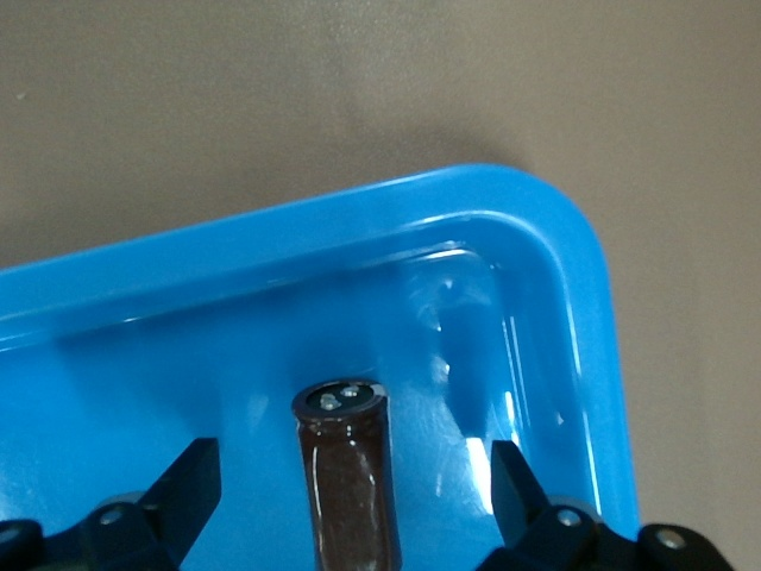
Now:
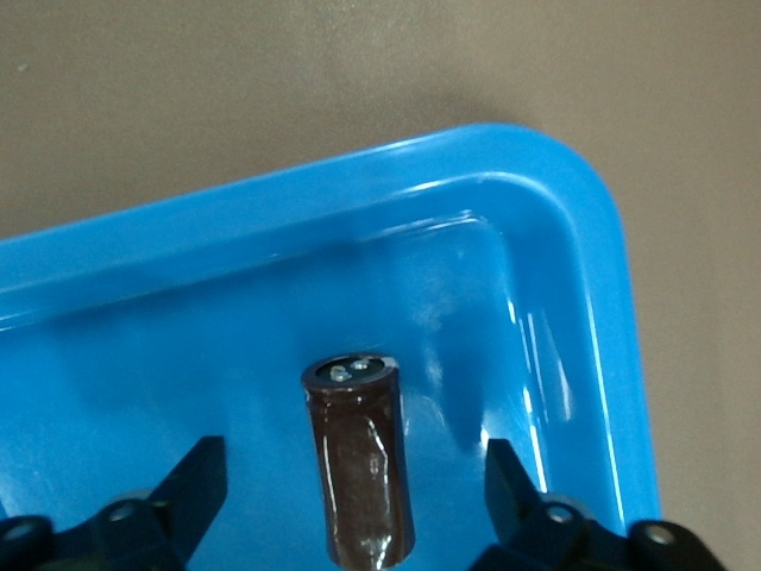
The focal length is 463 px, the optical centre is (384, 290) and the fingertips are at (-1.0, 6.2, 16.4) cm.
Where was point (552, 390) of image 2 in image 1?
[536, 405]
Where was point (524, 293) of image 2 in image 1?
[512, 318]
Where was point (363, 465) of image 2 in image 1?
[350, 493]
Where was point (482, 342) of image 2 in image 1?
[472, 363]
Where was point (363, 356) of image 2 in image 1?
[353, 382]
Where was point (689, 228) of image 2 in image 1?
[674, 258]
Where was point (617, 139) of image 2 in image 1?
[605, 173]
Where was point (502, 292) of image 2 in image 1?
[491, 317]
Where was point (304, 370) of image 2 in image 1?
[296, 395]
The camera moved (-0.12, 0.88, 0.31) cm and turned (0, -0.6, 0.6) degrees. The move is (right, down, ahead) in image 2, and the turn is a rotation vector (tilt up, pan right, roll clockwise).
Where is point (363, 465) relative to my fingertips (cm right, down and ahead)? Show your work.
In image 1: (350, 493)
Lens distortion: small
Corrected for the turn = (350, 493) rotated by (0, 0.6, -0.6) degrees = (357, 493)
Disparity in y = 493 - 465 = 28 px
Pixels from centre = 493 - 290 = 203 px
Depth = (focal length * move down - pixels from centre * move ahead) / disparity = (463 * 0.88 - 203 * 0.31) / 28 = (407.44 - 62.93) / 28 = 344.51 / 28 = 12.3 cm
Right of the camera = (x - centre x) * depth / focal length = (363 - 384) * 12.3 / 463 = -0.6 cm
Down from the camera = (y - centre y) * depth / focal length = (465 - 290) * 12.3 / 463 = 4.6 cm
Offset = (right, down, depth) - fingertips = (-0.6, 4.6, 12.3) - (-1.0, 6.2, 16.4) = (0.4, -1.6, -4.1) cm
If I closed now, would that point be between the fingertips? no
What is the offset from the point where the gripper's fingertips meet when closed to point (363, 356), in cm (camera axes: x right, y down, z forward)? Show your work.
In image 1: (353, 382)
Lens distortion: small
Corrected for the turn = (353, 382) rotated by (0, 0.6, -0.6) degrees = (359, 382)
Disparity in y = 382 - 356 = 26 px
Pixels from centre = 382 - 290 = 92 px
Depth = (focal length * move down - pixels from centre * move ahead) / disparity = (463 * 0.88 - 92 * 0.31) / 26 = (407.44 - 28.52) / 26 = 378.92 / 26 = 14.6 cm
Right of the camera = (x - centre x) * depth / focal length = (363 - 384) * 14.6 / 463 = -0.7 cm
Down from the camera = (y - centre y) * depth / focal length = (356 - 290) * 14.6 / 463 = 2.1 cm
Offset = (right, down, depth) - fingertips = (-0.7, 2.1, 14.6) - (-1.0, 6.2, 16.4) = (0.3, -4.1, -1.8) cm
If I closed now, would that point be between the fingertips? no
